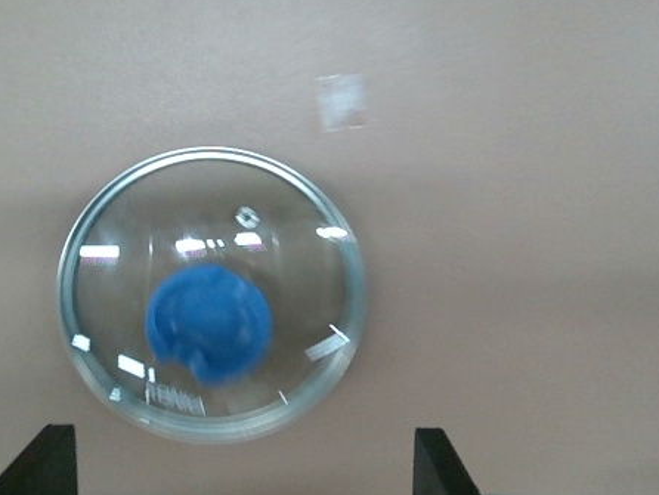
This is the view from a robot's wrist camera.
Query: If only a small saucer is free to put one down on, which would fit on it more easily, the lid or the blue knob? Return JSON.
Result: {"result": "the blue knob"}
Query: Claim one: the blue knob is longer than the lid. Claim two: the blue knob is shorter than the lid. Which one can be accepted, claim two or claim one? Return JSON.
Result: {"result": "claim two"}
